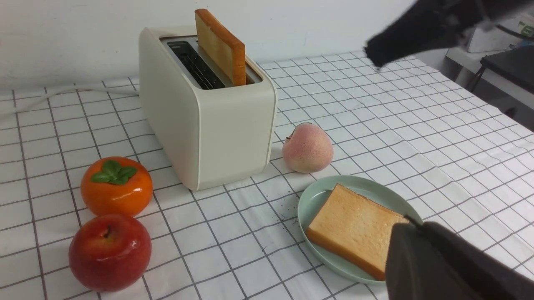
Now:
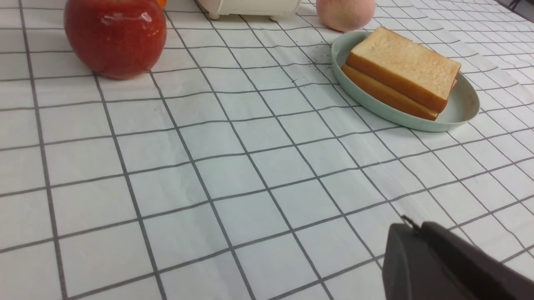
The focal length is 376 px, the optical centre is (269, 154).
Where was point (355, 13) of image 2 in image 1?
[315, 164]
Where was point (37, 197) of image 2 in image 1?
out of view
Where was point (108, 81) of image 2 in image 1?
[108, 293]
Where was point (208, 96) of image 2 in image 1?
[189, 290]
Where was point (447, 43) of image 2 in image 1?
[405, 159]
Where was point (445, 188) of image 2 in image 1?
out of view
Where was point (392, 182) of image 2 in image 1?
out of view
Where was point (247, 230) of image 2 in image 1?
out of view
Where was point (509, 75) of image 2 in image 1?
[463, 188]
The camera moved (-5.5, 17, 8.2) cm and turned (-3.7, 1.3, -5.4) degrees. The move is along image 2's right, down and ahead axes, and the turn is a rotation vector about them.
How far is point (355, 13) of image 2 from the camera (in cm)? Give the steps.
In image 1: (315, 164)
Lens distortion: small
Without the rotation = (315, 164) rotated by (3.7, -1.3, 5.4) degrees = (306, 144)
Disparity in y = 144 - 13 = 131 px
Pixels from centre = 144 - 154 = -10 px
Depth = (focal length · move down - pixels from centre · move ahead) / disparity = (376 · 17 - (-10) · 8.2) / 131 = (6392 - (-82)) / 131 = 6474 / 131 = 49.4 cm
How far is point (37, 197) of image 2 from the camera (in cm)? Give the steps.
In image 1: out of view, so can't triangulate
Depth by eye ≈ 23.4 cm
